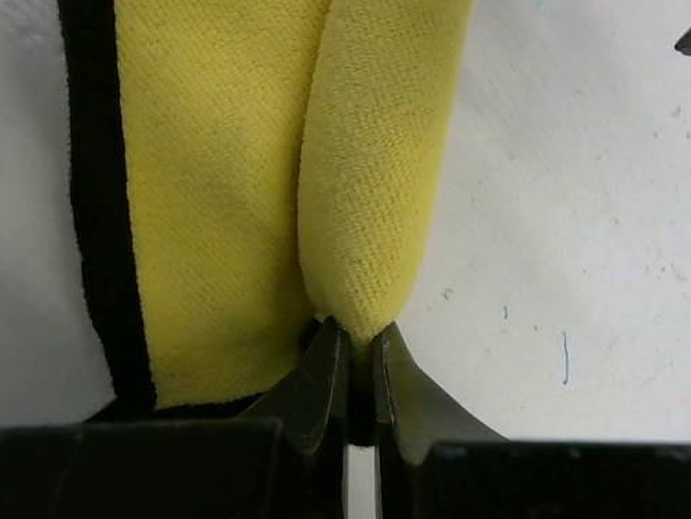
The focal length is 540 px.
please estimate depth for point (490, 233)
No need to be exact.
Depth: 206 mm.
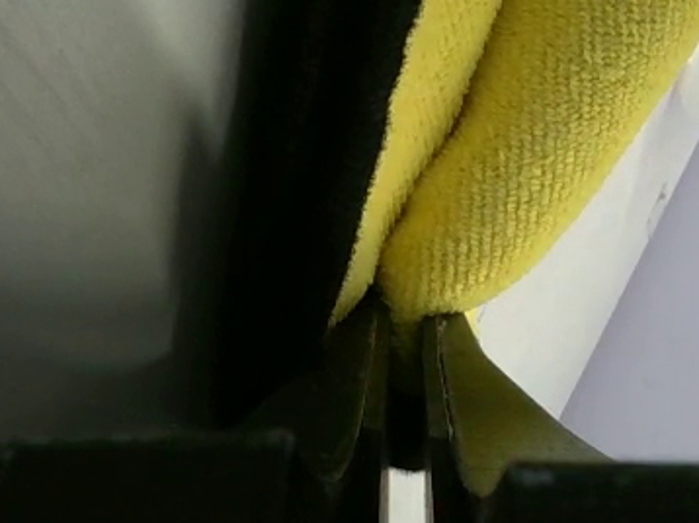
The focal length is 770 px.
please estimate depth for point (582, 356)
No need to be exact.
Depth: 618 mm.
